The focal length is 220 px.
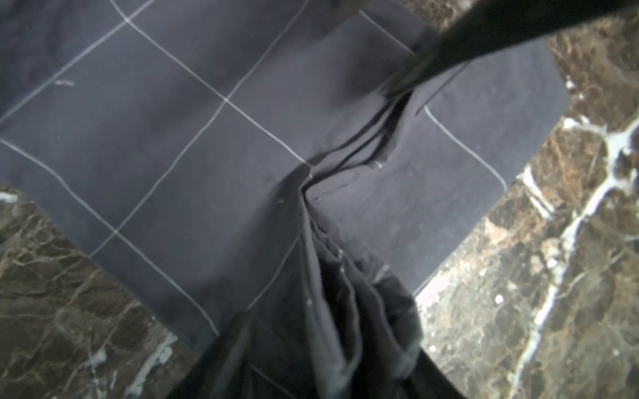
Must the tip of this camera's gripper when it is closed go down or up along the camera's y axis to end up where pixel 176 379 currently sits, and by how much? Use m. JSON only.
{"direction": "down", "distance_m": 0.041}

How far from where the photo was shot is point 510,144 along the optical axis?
5.15 inches

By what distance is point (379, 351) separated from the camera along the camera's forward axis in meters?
0.07

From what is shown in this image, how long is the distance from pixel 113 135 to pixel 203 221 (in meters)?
0.07

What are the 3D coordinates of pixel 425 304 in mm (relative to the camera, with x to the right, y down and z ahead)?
(62, 58, 126)

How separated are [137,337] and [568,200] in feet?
0.86

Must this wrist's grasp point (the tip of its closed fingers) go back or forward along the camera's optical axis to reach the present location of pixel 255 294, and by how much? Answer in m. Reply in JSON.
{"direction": "forward", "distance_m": 0.026}

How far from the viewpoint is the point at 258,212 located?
122 mm

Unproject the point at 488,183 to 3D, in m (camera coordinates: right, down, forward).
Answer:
(0.099, -0.007, 0.128)

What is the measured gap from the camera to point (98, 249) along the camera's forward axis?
12.3 cm

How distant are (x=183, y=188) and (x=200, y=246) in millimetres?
31

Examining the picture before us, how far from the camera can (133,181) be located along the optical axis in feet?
0.41

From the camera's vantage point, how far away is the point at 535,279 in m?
0.13

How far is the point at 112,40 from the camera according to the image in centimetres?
13.1

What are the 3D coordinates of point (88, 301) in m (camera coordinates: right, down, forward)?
(-0.125, 0.055, 0.122)

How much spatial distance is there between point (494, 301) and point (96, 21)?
278 mm

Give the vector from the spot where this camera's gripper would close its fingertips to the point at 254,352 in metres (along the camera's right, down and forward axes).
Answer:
(-0.032, 0.027, 0.021)

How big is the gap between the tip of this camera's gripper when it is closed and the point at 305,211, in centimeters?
4.8

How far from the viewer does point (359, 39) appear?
0.432ft

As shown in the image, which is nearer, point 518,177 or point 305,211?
point 305,211

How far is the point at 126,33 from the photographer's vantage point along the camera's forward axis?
0.432ft

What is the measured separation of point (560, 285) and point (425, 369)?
0.13 metres
